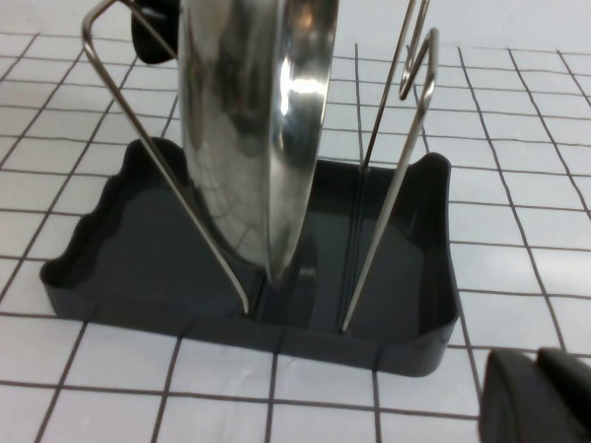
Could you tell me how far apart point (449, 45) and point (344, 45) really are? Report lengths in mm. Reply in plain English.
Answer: The vector from point (449, 45) to point (344, 45) has a length of 103 millimetres.
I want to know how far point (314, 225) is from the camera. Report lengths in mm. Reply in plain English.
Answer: Point (314, 225) has a depth from the camera of 379 millimetres.
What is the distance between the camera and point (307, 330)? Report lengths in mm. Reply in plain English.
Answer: Seen from the camera, point (307, 330) lies at a depth of 289 millimetres.
